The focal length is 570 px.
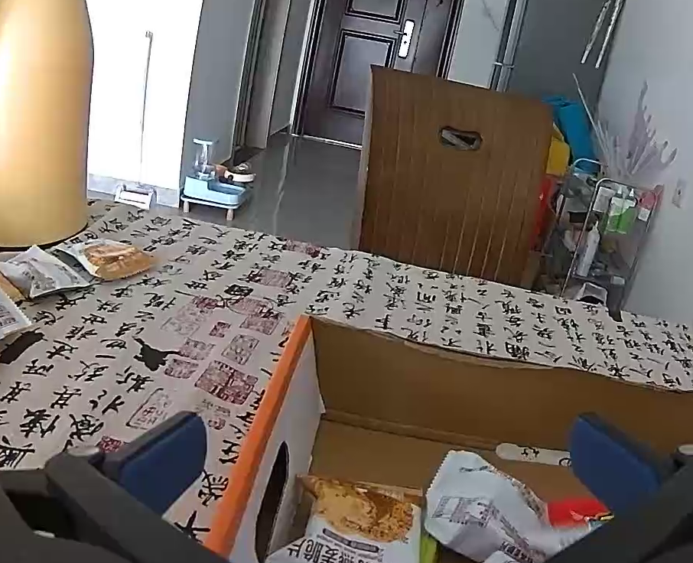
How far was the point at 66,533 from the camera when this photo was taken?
0.082 m

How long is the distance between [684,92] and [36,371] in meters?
2.110

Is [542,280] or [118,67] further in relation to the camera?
[118,67]

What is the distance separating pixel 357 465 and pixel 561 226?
197.0 cm

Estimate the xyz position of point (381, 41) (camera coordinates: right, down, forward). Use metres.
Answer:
(0.262, -1.955, 4.384)

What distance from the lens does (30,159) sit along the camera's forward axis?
45.8 cm

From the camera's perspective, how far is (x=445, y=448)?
13.53 inches

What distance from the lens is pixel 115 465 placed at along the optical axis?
0.099m

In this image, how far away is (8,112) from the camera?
43.0 centimetres

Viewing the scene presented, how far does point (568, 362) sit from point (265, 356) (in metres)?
0.261

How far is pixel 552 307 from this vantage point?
57.5cm

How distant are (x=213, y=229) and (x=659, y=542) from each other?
22.77 inches

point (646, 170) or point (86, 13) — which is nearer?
point (86, 13)

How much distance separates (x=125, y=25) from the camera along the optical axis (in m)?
2.422

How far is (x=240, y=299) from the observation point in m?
0.477

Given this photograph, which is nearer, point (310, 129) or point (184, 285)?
point (184, 285)

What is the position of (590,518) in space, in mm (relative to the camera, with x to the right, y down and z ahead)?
(132, 131, 275)
